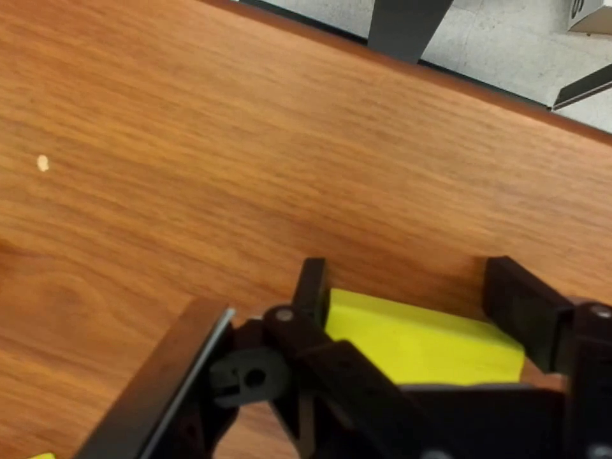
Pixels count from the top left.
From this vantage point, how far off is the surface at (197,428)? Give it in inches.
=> 3.5 inches
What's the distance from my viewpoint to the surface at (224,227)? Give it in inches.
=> 7.0 inches
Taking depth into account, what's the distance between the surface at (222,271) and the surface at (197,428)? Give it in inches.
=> 3.7 inches
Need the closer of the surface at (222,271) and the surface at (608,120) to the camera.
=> The surface at (222,271)
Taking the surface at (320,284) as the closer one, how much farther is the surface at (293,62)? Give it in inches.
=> 1.1 inches
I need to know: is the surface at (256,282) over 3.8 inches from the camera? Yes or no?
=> Yes
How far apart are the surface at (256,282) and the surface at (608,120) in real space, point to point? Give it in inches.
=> 38.0 inches
